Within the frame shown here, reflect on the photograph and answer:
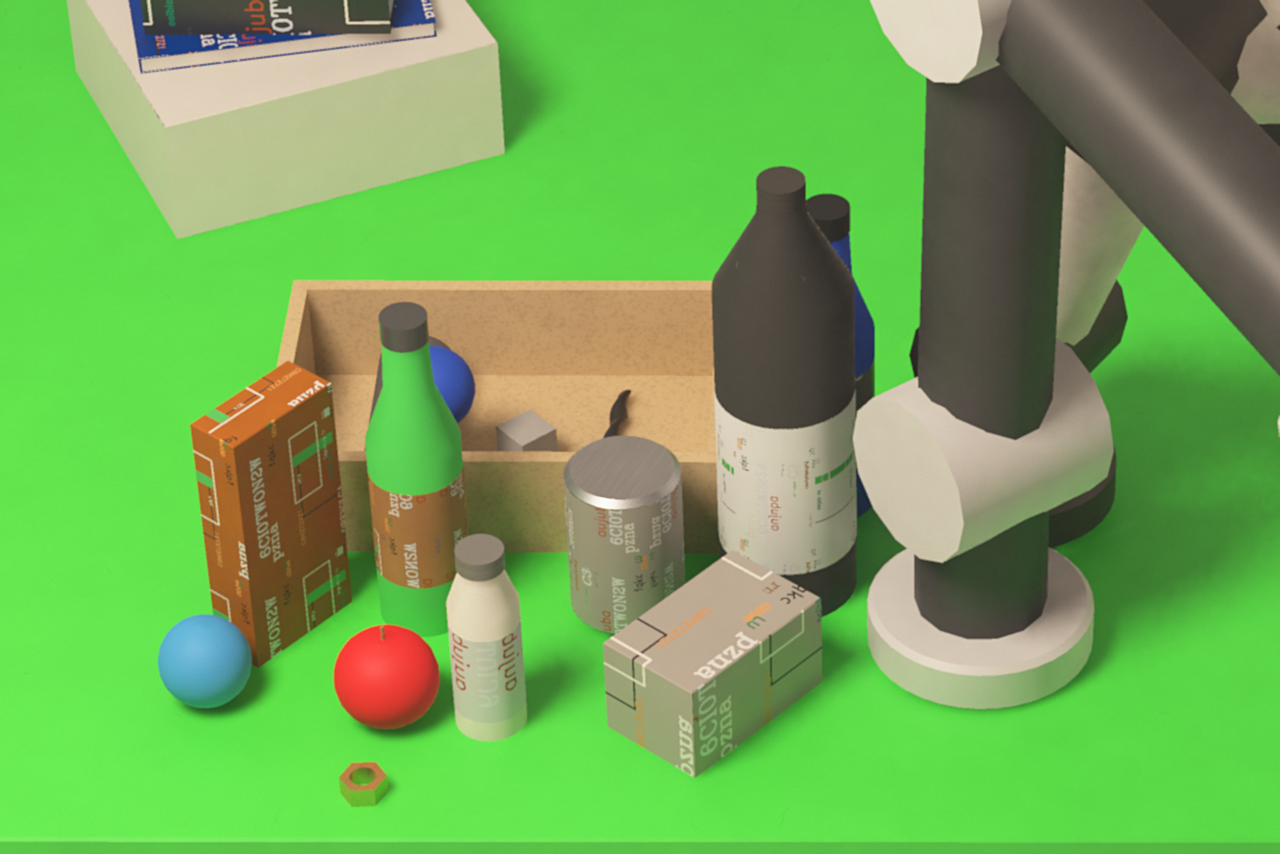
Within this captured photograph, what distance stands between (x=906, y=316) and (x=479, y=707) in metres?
0.520

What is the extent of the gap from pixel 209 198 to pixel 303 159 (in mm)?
74

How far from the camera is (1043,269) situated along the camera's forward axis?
102.73 inches

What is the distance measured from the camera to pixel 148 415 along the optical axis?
3044 mm

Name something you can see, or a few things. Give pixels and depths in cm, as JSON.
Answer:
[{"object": "box", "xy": [713, 663], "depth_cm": 270.8}, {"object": "nut", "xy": [360, 777], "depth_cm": 273.2}]

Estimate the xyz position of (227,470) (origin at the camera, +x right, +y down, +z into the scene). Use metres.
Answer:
(-0.253, 0.027, 2.737)

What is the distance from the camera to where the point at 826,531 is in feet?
9.212

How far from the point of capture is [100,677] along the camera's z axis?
2825 mm

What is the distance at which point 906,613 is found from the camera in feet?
9.163

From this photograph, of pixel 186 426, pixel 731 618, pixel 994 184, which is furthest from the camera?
pixel 186 426

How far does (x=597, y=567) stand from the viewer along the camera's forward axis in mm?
2806

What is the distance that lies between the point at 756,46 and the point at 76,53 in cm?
51.5

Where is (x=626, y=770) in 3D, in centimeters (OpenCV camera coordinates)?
(-0.8, 21.1, 273.7)

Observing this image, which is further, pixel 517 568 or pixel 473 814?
pixel 517 568

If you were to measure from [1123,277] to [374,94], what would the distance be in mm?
552

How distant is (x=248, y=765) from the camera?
2753mm

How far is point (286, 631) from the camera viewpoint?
9.296 feet
